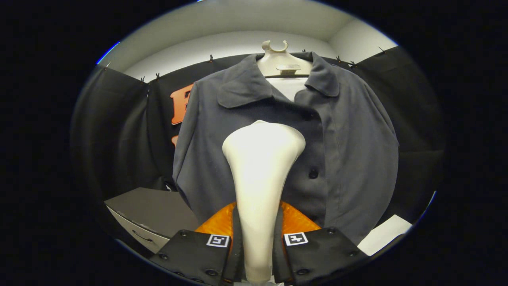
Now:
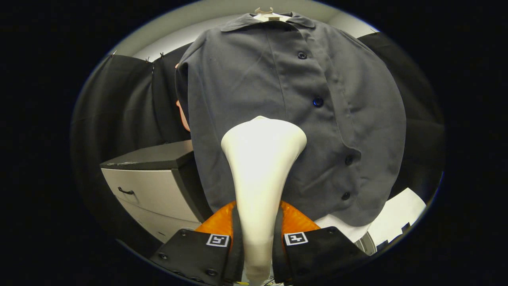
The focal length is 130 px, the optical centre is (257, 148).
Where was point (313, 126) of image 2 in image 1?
hidden
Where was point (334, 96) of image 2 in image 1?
[333, 209]
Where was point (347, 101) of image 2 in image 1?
[344, 208]
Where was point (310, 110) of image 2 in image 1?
hidden
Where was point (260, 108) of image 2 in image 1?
hidden
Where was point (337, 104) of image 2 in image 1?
[334, 215]
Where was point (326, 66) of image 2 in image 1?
[337, 178]
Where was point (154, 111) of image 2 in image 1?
[149, 141]
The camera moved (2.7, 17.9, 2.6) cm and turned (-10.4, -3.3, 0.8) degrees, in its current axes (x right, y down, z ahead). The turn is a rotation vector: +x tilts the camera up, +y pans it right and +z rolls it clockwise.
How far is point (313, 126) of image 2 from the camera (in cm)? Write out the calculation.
In image 1: hidden, so can't triangulate
Depth by eye ~ 16.9 cm
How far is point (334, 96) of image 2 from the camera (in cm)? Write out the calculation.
In image 1: (333, 209)
Lens distortion: too large to triangulate
Depth by eye ~ 15.9 cm
